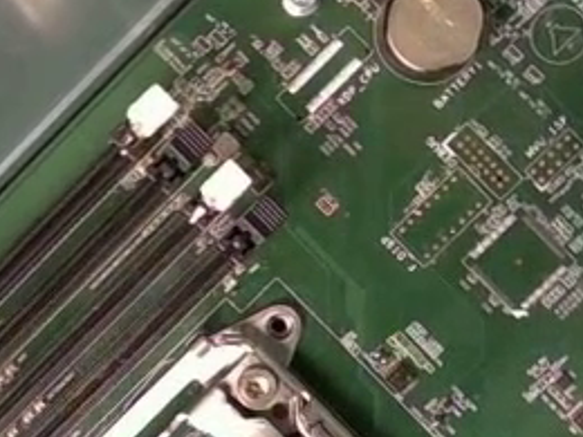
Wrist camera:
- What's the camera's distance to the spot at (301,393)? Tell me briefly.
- Somewhere near 18.5 cm.
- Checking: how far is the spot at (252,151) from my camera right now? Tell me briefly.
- Estimated at 19.2 cm.
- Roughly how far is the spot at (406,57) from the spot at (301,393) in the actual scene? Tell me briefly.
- Somewhere around 7.3 cm.
